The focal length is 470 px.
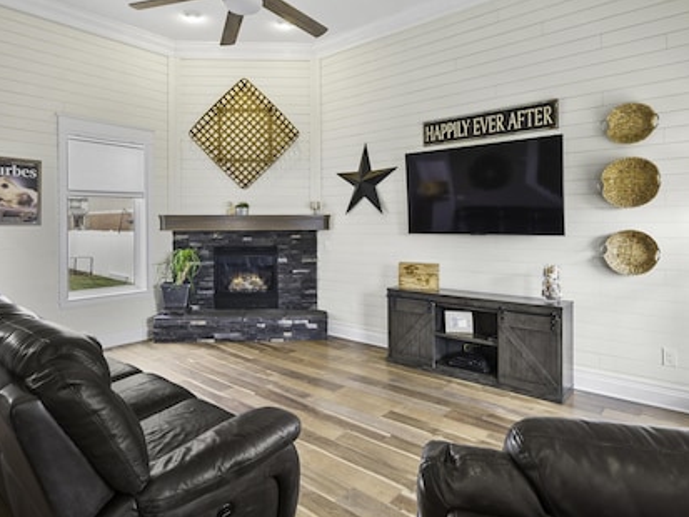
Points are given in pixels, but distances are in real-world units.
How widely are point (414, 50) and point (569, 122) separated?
1.70 m

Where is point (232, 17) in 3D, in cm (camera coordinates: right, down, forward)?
(-79, -169, 312)

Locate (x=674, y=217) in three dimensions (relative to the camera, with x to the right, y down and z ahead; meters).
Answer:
(2.24, -0.30, 3.38)

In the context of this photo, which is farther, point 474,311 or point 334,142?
point 334,142

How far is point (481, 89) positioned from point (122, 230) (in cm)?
394

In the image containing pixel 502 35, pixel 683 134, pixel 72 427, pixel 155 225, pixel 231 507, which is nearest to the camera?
pixel 72 427

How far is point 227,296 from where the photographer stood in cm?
551

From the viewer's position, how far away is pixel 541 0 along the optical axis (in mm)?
3818

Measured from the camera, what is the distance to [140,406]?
7.52 ft

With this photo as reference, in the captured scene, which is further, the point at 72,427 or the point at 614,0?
the point at 614,0

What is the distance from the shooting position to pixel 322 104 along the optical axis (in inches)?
212

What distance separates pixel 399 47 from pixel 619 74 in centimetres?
206

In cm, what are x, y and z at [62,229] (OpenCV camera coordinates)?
(-275, -29, 436)

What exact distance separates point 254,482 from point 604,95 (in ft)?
11.6

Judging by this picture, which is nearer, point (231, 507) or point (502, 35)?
point (231, 507)

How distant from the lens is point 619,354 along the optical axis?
3694 mm

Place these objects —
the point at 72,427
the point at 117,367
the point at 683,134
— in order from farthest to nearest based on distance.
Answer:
the point at 683,134 > the point at 117,367 > the point at 72,427

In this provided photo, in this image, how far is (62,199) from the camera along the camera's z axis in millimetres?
4348

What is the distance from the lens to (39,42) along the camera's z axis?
407cm

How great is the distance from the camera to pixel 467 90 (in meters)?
4.28

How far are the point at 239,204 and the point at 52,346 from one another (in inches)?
161

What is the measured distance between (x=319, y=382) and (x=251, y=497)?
7.02 ft

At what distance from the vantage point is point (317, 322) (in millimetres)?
5254
